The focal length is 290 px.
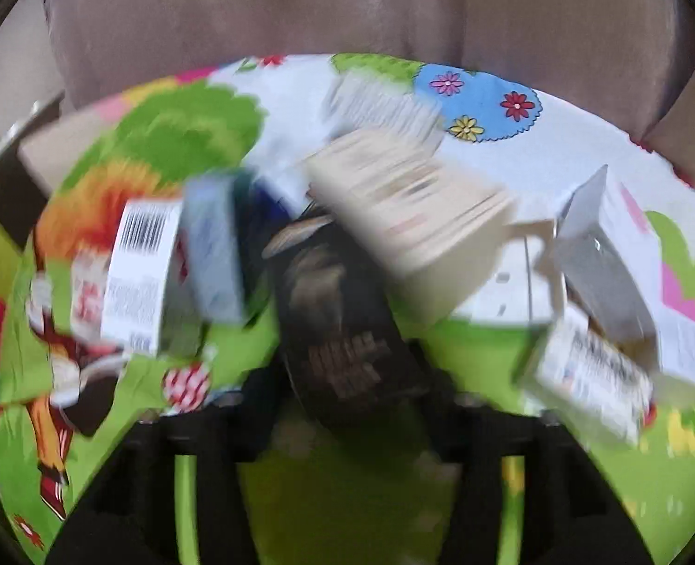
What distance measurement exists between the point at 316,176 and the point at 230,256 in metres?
0.06

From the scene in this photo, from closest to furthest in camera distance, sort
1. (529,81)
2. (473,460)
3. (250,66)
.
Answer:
(473,460), (529,81), (250,66)

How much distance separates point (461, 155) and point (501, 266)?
9.0 cm

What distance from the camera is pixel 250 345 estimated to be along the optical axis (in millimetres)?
137

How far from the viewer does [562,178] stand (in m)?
0.15

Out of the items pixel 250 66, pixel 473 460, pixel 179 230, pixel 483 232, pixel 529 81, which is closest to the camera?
pixel 473 460

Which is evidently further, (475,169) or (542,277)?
(475,169)

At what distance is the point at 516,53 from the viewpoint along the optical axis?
0.431 feet

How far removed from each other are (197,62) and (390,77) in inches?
8.00

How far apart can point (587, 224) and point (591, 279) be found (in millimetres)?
26

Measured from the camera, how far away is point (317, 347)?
8.6 cm

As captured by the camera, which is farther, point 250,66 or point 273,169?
point 250,66

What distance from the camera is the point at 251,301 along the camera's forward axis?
126mm

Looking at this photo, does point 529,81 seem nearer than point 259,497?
No

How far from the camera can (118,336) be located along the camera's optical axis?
3.67 inches

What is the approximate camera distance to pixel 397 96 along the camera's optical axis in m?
0.14

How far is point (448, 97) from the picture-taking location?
0.17 m

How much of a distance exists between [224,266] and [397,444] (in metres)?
0.10

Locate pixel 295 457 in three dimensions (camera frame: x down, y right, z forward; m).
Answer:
(0.073, -0.022, 0.102)

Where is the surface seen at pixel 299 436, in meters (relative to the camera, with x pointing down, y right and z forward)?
(0.065, -0.020, 0.108)

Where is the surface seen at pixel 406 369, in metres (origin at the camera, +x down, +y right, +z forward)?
(0.026, 0.017, 0.081)

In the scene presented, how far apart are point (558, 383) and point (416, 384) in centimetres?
6.4

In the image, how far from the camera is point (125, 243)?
0.328 feet
